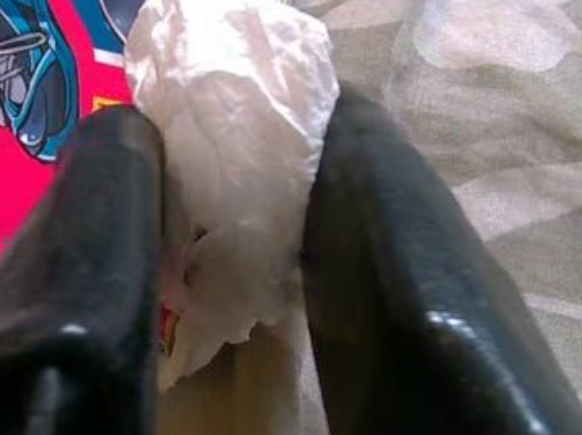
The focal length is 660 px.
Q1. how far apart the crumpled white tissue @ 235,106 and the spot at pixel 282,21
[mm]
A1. around 15 mm

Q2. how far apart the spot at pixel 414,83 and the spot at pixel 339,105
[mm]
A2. around 26 mm

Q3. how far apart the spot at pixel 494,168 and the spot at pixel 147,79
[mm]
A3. around 61 mm

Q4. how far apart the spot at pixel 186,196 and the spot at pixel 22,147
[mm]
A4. around 48 mm

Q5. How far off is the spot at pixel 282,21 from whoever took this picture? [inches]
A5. around 3.4 in

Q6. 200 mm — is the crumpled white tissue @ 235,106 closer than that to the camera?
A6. yes

